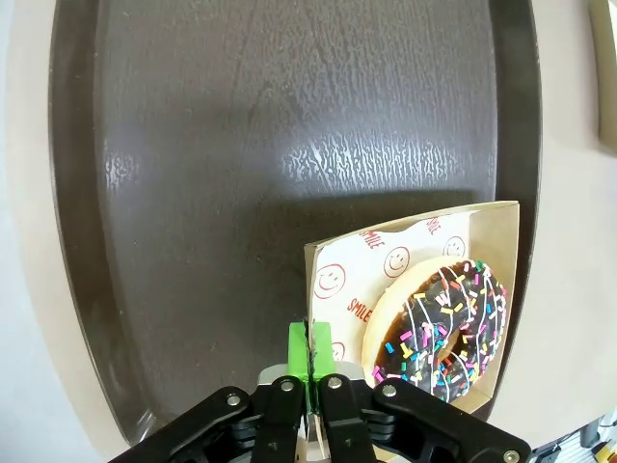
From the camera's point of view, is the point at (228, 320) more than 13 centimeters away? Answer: Yes.
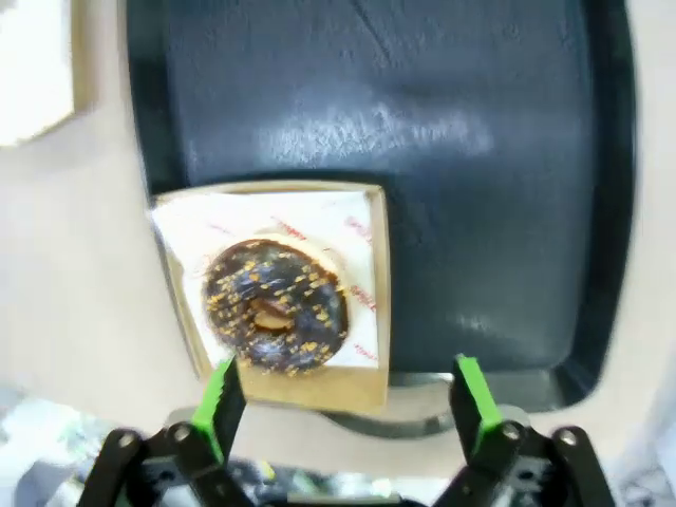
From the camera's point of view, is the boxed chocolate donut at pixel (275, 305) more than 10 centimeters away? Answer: Yes.
